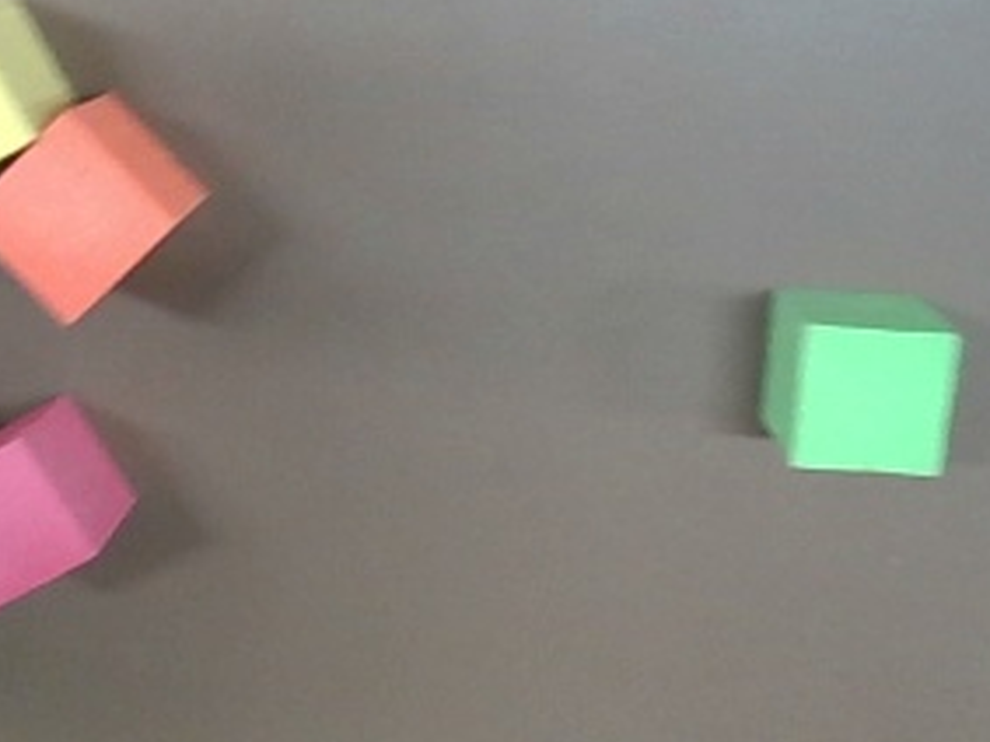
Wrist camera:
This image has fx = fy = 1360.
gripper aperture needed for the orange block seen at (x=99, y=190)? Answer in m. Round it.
About 0.08 m across.
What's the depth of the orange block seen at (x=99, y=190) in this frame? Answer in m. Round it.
Roughly 0.52 m from the viewpoint.
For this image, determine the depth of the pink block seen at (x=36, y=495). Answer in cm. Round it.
Roughly 55 cm.
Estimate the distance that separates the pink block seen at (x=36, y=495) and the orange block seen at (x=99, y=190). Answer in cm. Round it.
It comes to 13 cm.
